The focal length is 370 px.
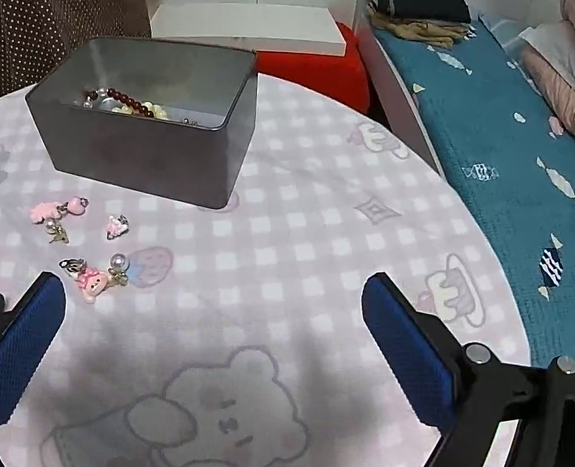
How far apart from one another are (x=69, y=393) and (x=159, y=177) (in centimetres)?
14.3

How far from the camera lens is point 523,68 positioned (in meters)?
1.034

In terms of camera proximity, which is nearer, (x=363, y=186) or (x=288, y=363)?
(x=288, y=363)

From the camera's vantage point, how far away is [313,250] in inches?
9.06

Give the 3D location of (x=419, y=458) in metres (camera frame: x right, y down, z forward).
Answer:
(0.076, 0.122, 0.163)

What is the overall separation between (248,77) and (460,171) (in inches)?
24.32

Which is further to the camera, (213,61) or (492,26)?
(492,26)

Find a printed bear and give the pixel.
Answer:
(202, 429)

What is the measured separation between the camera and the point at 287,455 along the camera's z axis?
0.527ft

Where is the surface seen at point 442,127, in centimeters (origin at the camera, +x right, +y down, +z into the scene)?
(36.6, -22.6, 77.7)

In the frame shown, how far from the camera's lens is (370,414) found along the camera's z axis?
6.96 inches

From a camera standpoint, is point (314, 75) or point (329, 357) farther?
point (314, 75)

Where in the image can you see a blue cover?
[543, 202]

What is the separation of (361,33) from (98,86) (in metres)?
1.166

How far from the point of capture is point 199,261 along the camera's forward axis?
0.216m

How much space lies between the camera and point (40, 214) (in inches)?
8.25

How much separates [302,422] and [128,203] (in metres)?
0.175

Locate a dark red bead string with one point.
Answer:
[124, 98]

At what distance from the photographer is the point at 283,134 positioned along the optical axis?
0.940ft

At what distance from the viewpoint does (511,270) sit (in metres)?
0.576

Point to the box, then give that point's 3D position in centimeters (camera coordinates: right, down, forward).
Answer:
(148, 148), at (-8.1, -4.9, 20.1)
